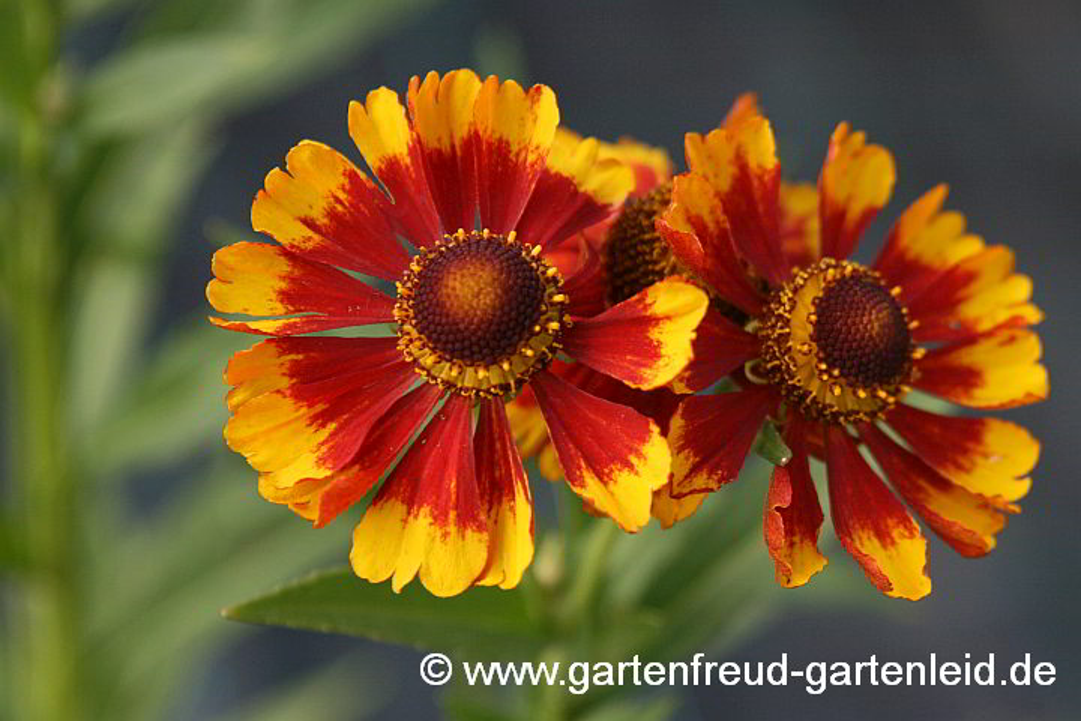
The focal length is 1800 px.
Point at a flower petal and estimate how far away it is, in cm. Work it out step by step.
Position in the image: (428, 512)
Endpoints: (400, 591), (463, 397)
Size in the image = √((463 - 400)² + (591 - 397)²) = 204 px
Real size ≈ 2.1 cm
Depth = focal length × real size / size in the image = 1800 × 2.1 / 204 = 18.5 cm
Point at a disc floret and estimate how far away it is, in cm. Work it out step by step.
Position in the image: (481, 313)
Endpoints: (398, 325), (566, 301)
Size in the image = √((566 - 398)² + (325 - 301)²) = 170 px
Real size ≈ 1.8 cm
Depth = focal length × real size / size in the image = 1800 × 1.8 / 170 = 19.1 cm
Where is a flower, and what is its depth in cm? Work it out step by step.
Position in the image: (442, 332)
Endpoints: (433, 75), (446, 594)
Size in the image = √((446 - 433)² + (594 - 75)²) = 519 px
Real size ≈ 5.5 cm
Depth = focal length × real size / size in the image = 1800 × 5.5 / 519 = 19.1 cm
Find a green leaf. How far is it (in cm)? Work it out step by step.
Position in the image: (400, 615)
Endpoints: (225, 609), (538, 630)
Size in the image = √((538 - 225)² + (630 - 609)²) = 314 px
Real size ≈ 3.6 cm
Depth = focal length × real size / size in the image = 1800 × 3.6 / 314 = 20.6 cm
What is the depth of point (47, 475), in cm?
26.5
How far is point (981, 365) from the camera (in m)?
0.21
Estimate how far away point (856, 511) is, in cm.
19.7
